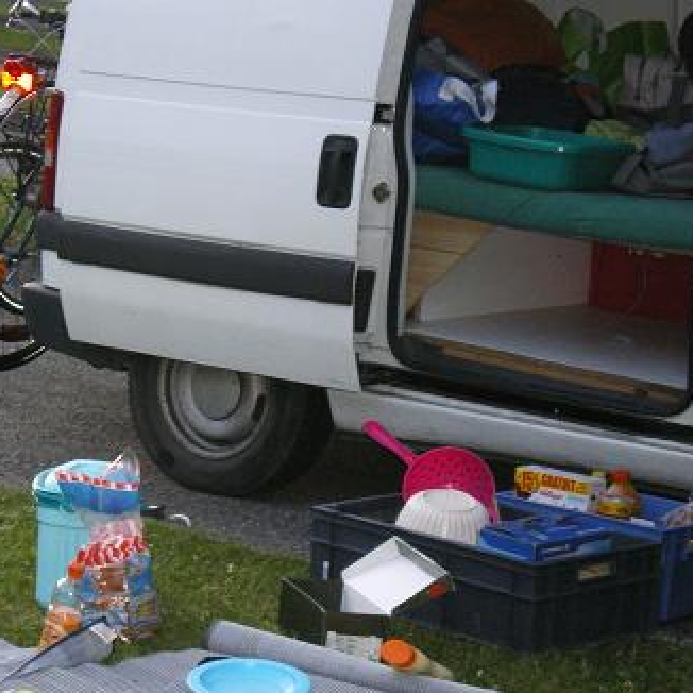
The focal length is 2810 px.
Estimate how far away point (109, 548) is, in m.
5.618
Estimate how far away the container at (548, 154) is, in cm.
691.7
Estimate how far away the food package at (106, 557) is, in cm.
567.8
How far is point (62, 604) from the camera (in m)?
5.503
